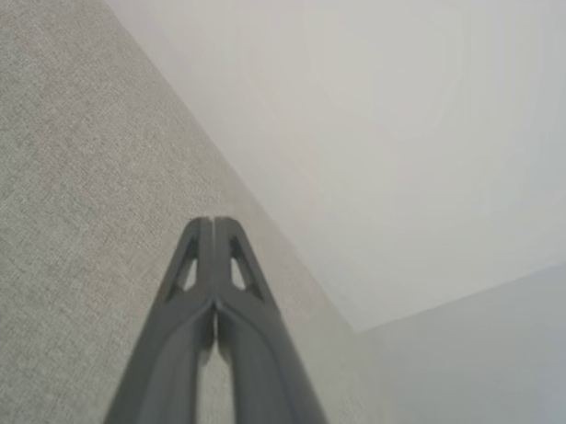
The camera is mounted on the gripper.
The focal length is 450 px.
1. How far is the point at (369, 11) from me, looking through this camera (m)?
0.535
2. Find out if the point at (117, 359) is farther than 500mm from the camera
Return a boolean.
False
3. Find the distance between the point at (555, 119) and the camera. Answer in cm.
61.1
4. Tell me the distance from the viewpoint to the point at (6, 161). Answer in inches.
7.8
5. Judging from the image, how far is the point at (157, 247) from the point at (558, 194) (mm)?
610
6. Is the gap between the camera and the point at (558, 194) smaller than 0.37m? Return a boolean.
False
